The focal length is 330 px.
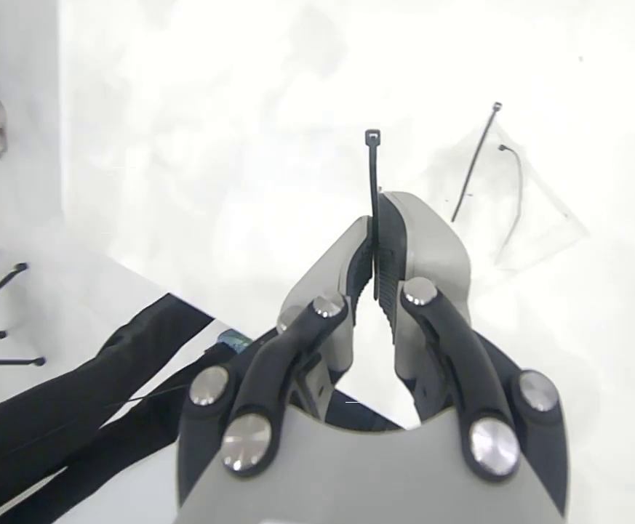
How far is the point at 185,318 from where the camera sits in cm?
104.3

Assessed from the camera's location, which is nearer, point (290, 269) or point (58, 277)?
point (290, 269)

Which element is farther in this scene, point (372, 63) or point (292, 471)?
point (372, 63)

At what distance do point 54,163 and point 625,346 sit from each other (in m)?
2.345

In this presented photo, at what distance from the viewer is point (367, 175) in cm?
26.5

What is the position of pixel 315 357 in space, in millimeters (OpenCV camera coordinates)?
(0, 22, 83)

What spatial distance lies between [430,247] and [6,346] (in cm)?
331.2

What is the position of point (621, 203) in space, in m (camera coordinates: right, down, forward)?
(0.195, -0.036, 0.175)

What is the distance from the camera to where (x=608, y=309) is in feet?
0.644

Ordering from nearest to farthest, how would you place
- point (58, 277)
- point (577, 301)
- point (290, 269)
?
point (577, 301), point (290, 269), point (58, 277)

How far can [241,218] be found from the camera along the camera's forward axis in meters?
0.354

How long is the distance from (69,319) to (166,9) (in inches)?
88.12

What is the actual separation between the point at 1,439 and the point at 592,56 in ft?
3.166

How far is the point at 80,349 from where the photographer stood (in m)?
2.166

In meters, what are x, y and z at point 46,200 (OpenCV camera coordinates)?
(-1.427, -0.363, 2.002)

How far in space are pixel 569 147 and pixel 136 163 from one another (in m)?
0.455

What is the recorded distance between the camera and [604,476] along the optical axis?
22.8cm

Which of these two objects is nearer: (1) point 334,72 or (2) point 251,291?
(1) point 334,72

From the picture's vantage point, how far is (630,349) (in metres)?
0.196

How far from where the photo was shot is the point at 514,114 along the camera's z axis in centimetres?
19.3

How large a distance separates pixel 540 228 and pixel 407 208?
16.3cm

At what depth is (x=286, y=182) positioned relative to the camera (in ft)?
1.024

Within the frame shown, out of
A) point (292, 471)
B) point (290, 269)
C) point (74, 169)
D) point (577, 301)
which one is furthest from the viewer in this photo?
point (74, 169)
